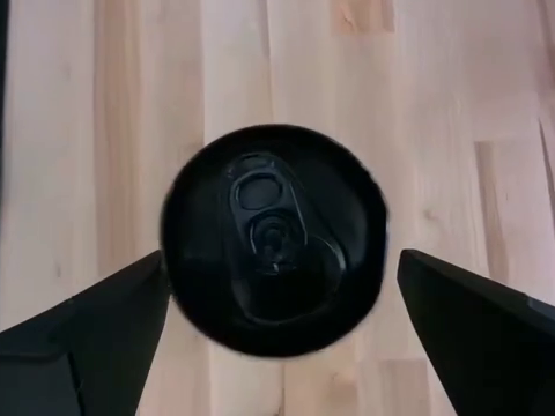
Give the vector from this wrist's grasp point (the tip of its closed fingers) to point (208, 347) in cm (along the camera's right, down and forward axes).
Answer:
(-4.8, 7.0, 12.6)

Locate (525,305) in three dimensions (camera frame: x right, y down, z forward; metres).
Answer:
(0.047, 0.019, 0.073)

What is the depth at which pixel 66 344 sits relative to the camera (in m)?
0.057

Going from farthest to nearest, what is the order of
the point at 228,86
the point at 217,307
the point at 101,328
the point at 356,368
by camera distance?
the point at 228,86 → the point at 356,368 → the point at 217,307 → the point at 101,328

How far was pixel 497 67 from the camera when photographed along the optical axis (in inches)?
10.16

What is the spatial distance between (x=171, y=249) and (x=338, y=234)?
3.9cm

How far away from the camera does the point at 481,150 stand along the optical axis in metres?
0.252

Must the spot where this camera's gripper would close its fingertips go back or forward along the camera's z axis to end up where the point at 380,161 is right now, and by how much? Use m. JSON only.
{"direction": "forward", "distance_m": 0.140}

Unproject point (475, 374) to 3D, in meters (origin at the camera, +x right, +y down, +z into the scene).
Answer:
(0.040, 0.034, 0.079)

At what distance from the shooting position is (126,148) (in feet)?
0.818

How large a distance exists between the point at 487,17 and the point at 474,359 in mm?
266

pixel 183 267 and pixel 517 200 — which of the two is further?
pixel 517 200

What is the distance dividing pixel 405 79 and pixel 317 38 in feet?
0.216

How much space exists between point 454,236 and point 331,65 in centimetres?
13.9

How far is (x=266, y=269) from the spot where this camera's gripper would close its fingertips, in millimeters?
24

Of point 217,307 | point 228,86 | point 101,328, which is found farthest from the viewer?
point 228,86

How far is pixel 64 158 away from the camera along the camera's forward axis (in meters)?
0.248

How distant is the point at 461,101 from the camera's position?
25.5 centimetres

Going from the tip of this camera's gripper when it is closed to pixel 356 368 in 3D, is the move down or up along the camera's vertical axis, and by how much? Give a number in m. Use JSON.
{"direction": "down", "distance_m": 0.081}

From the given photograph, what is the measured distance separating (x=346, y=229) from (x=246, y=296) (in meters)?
0.028

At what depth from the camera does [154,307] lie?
9.1 centimetres

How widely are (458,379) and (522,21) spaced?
0.900 feet

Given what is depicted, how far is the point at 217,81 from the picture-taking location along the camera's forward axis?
0.255 metres

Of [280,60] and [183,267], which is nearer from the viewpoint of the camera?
[183,267]

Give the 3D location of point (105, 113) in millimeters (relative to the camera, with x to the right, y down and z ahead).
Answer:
(-119, -65, 252)

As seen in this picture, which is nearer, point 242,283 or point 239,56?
point 242,283

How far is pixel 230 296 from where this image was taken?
86mm
